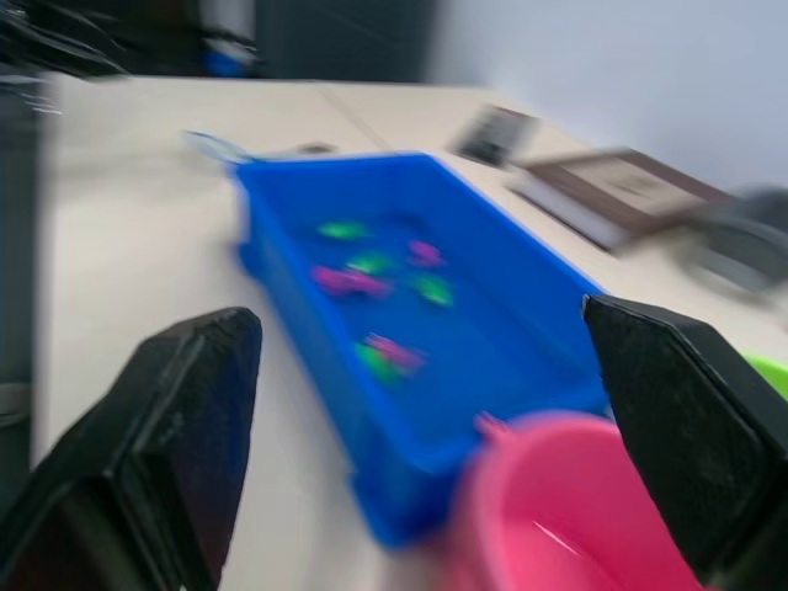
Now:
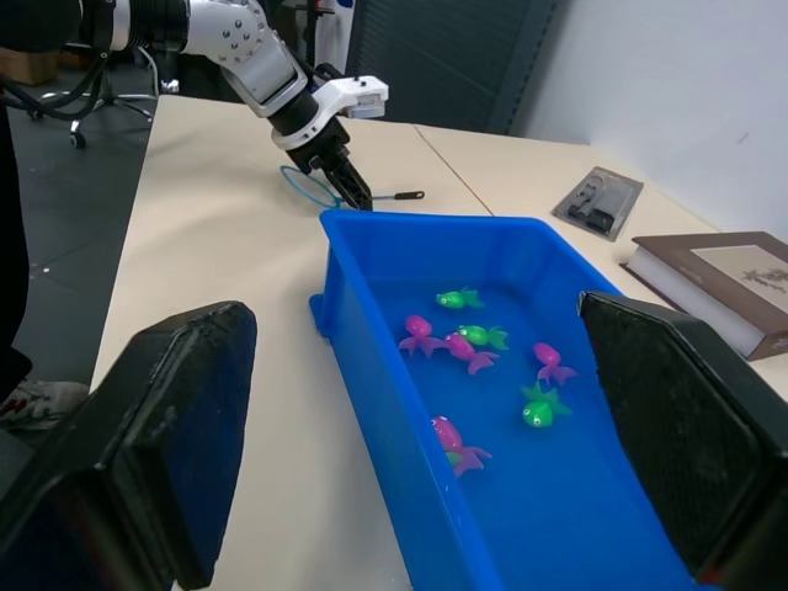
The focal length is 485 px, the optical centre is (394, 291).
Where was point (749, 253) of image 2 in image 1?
[618, 167]
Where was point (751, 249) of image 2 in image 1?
[620, 164]
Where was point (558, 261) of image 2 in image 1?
[443, 187]
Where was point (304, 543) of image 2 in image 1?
hidden
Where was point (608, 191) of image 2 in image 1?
[501, 126]
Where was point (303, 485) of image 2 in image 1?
hidden
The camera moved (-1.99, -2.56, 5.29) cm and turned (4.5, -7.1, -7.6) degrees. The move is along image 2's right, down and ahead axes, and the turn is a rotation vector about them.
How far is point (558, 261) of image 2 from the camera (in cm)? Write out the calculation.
Same point in image 1: (443, 187)
Lens distortion: small
With the camera's turn undone = (443, 187) rotated by (-4.5, 7.1, 7.6) degrees = (515, 236)
Parallax in x = 515 - 558 = -43 px
Pixels from centre = 515 - 394 = 121 px
Depth = (focal length × move right - pixels from centre × move ahead) / parallax = (485 × (-1.99) - 121 × 5.29) / (-43) = (-965.15 - 640.09) / (-43) = -1605.24 / (-43) = 37.3 cm
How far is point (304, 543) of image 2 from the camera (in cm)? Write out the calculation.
Same point in image 1: hidden, so can't triangulate
Estimated depth ≈ 23.0 cm
